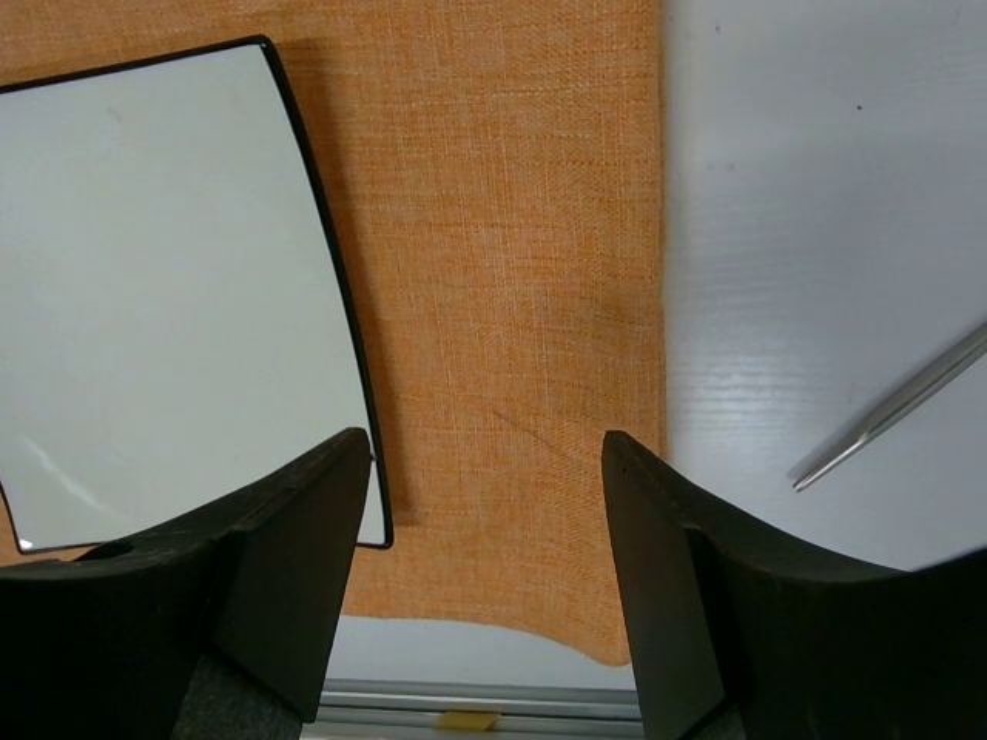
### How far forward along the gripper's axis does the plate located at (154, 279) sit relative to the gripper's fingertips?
11.8 centimeters.

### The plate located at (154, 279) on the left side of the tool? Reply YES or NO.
YES.

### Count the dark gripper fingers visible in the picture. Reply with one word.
Two

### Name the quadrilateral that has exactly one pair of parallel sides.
A trapezoid (trapezium)

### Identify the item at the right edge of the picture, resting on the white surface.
It is a thin, silver metal rod that looks like the handle of a utensil.

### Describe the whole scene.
An orange woven cloth lies on a white tabletop, with a pale, dark-rimmed plate or tray on it at the left. A slim metal rod rests on the bare table at the right. Two dark gripper fingers reach in from the bottom corners.

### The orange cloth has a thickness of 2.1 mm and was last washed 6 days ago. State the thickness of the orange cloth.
The orange cloth is 2.1 mm thick.

